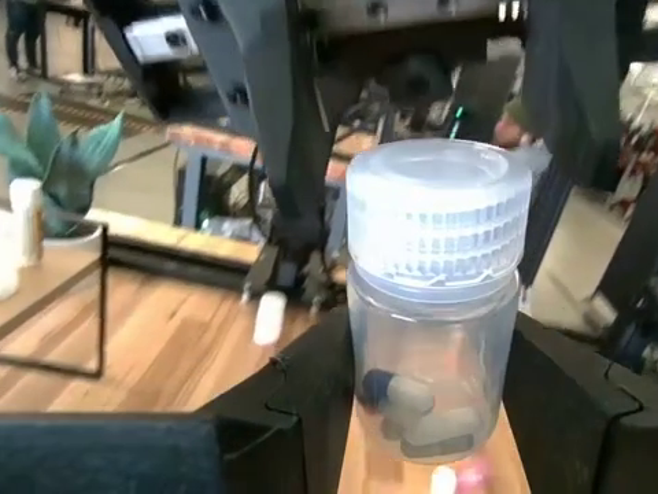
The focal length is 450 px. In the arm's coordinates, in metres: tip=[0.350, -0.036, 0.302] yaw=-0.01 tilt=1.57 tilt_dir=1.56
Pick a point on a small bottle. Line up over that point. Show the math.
Small bottle: pixel (25, 187)
Spot straight below the gripper: (433, 328)
Gap right in the picture ~ -0.294 m
Gap up in the picture ~ 0.254 m
Picture right, in the arm's axes = (cos(yaw), sin(yaw)) = (cos(-0.01), sin(-0.01)) = (1.000, -0.010)
Picture up, in the arm's axes = (-sin(yaw), cos(yaw)) = (0.010, 1.000)
Move = gap right * picture right + gap up * picture up = -0.294 * (1.000, -0.010) + 0.254 * (0.010, 1.000) = (-0.291, 0.257) m
Target = tip + move = (0.350, -0.036) + (-0.291, 0.257) = (0.059, 0.221) m
Distance to move = sqrt((-0.291)**2 + 0.257**2) = 0.388 m
Already lined up (within 0.02 m)? 0.388 >= 0.02, so no
